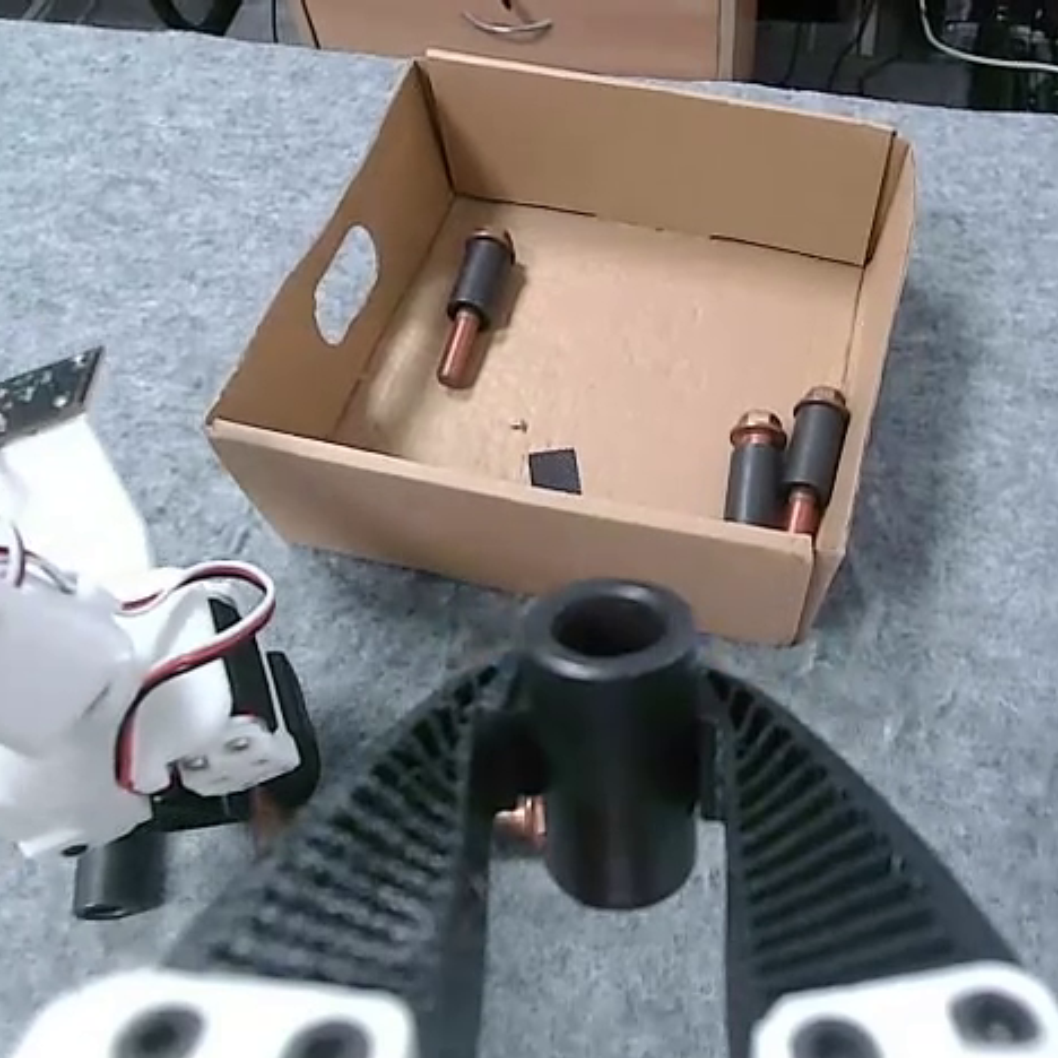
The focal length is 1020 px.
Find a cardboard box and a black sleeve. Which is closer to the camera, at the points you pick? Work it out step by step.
Cardboard box: at (523, 530), depth ≈ 30.4 cm
Black sleeve: at (616, 749), depth ≈ 11.8 cm
Depths: 11.8 < 30.4
Closer: black sleeve
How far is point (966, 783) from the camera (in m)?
0.31
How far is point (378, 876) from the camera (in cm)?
9.2
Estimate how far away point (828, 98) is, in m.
0.47
